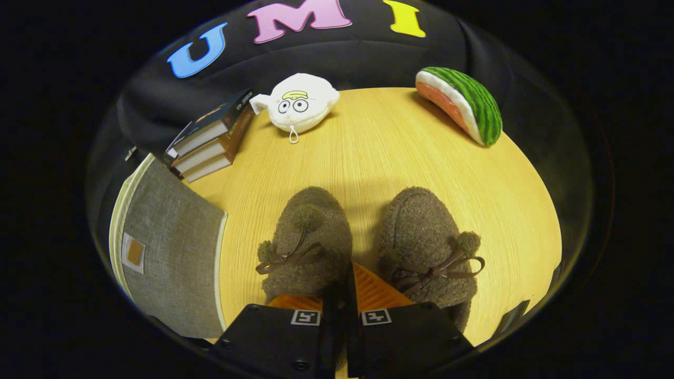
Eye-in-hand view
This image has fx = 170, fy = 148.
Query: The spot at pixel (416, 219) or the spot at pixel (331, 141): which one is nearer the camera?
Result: spot at pixel (416, 219)
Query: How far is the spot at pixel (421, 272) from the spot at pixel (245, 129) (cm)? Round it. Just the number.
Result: 53
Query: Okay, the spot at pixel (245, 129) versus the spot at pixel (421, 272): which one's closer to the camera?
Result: spot at pixel (421, 272)
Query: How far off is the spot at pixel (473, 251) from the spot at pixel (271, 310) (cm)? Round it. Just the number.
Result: 14
